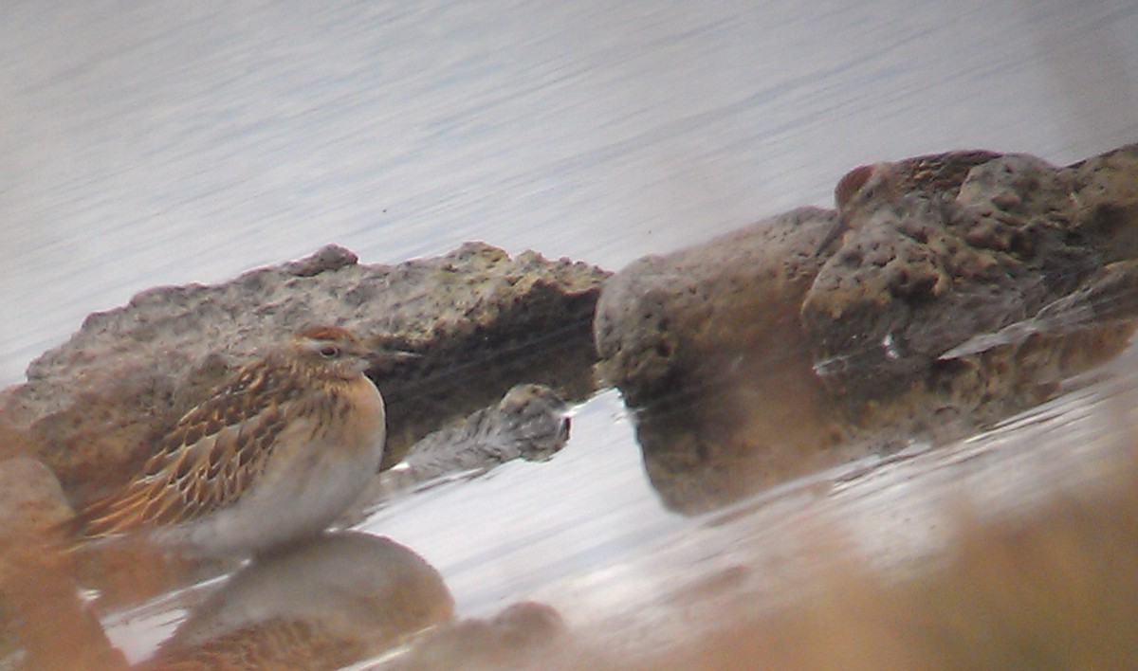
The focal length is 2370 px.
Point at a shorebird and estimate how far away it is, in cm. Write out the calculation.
Position in the image: (258, 454)
Opposite edges: (87, 538), (372, 383)
Size in the image = √((372 - 87)² + (538 - 383)²) = 324 px
True size ≈ 14.0 cm
Depth = focal length · true size / size in the image = 2370 · 14.0 / 324 = 102.4 cm
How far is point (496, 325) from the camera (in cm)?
128.6
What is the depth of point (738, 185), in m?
0.645
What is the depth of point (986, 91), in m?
1.367
